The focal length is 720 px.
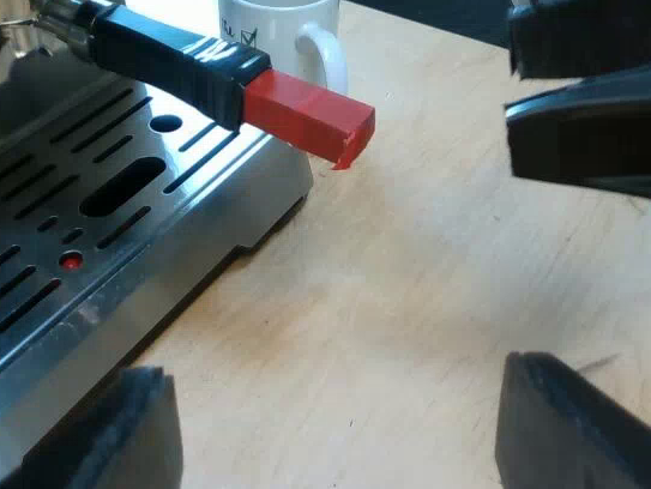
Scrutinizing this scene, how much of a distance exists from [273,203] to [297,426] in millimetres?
134

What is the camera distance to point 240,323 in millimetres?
389

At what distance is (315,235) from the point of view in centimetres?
44.3

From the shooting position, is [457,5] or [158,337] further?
[457,5]

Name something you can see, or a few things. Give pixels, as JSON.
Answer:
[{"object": "white mug", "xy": [278, 7]}]

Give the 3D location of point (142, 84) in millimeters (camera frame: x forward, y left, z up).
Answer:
(451, 113, 99)

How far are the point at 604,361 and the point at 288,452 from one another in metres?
0.17

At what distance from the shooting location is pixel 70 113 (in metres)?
0.42

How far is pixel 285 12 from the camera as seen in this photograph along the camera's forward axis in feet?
1.49

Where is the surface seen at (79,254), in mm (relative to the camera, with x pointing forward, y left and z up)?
(342, 116, -5)

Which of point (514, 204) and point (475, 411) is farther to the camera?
point (514, 204)

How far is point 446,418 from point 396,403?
25 mm

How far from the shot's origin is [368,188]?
1.576 ft

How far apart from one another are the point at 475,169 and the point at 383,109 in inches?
3.65

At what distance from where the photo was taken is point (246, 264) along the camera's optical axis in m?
0.42

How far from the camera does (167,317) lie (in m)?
0.39

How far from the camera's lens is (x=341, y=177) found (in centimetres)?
48.7
